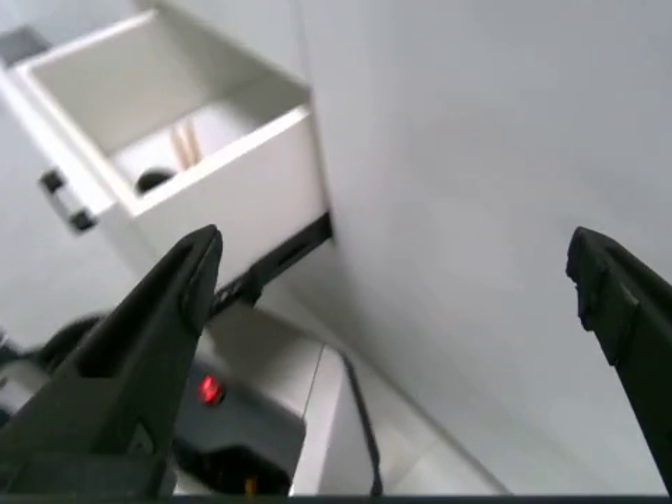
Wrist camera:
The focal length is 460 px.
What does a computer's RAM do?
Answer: It temporarily holds the data and programs the computer is using.
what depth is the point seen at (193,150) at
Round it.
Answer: Looks like 24 inches.
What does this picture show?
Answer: A blurry, tilted view between two dark gripper fingers shows an open white drawer with a few items inside, beside a plain pale surface, with a small red light at the lower left.
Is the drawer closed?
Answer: No, the drawer is open.
